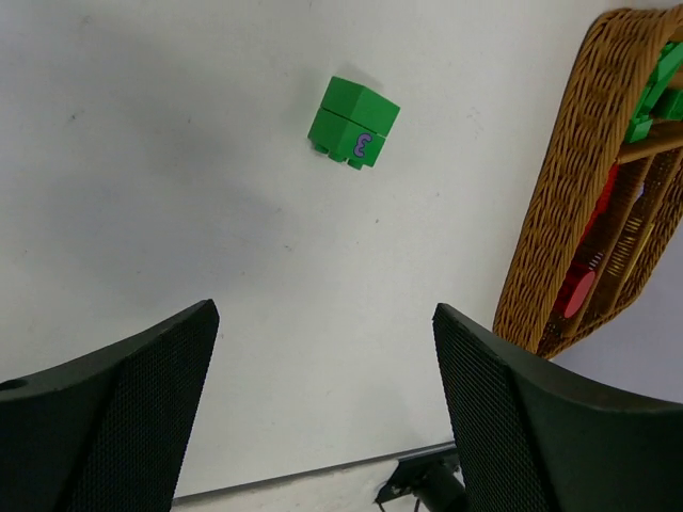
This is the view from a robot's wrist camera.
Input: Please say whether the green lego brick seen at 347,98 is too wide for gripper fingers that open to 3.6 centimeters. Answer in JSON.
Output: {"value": false}
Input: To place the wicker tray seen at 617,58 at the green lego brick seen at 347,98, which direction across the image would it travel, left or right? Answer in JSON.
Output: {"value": "left"}
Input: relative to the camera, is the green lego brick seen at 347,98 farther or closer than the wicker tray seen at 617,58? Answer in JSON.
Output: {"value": "closer"}
